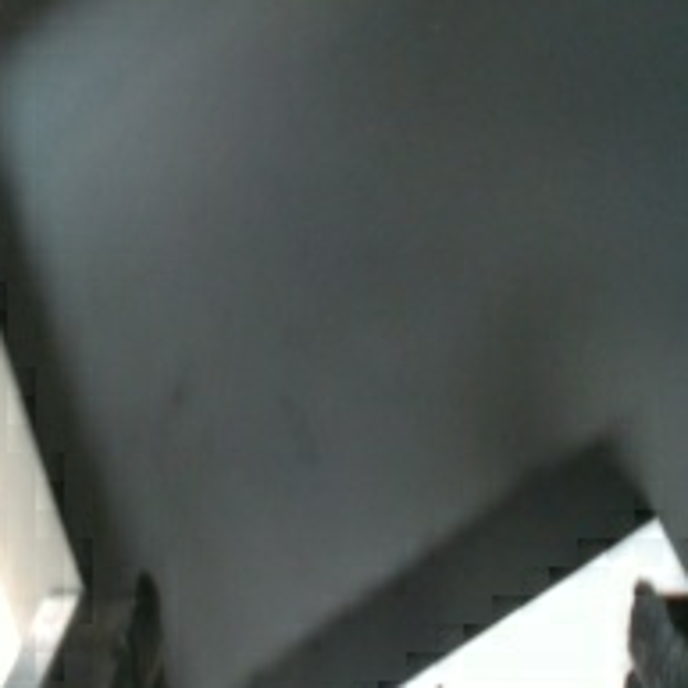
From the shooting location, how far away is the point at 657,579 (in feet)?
0.555

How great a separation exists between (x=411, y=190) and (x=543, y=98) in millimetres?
40

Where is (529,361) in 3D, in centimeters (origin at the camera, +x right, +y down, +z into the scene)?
(5.7, 0.3, 17.2)

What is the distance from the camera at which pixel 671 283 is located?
16.3 centimetres

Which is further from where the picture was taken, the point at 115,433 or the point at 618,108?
the point at 115,433

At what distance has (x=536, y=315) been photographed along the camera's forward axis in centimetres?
16.9

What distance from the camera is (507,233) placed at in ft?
0.548

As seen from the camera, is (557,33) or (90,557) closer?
(557,33)

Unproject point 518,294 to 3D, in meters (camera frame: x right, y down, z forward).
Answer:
(0.053, -0.008, 0.169)

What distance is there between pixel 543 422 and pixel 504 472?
0.049 feet

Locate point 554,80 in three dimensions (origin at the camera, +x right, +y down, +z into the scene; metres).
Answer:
(0.060, -0.042, 0.159)

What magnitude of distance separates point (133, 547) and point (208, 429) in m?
0.038

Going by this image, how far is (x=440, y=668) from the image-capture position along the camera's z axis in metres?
0.189

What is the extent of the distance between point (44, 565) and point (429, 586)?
0.415 feet

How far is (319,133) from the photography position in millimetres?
170

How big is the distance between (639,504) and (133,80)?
173 mm

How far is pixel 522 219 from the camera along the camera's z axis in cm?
16.6

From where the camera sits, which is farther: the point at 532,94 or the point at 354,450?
the point at 354,450

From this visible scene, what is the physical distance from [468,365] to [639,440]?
5.3cm

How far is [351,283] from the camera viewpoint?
0.574ft

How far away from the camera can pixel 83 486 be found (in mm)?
196
